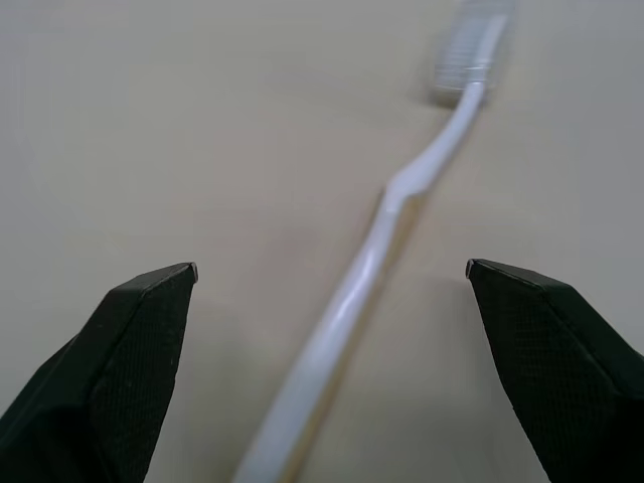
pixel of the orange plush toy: Not visible
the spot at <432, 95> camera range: 14 cm
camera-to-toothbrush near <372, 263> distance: 11 cm
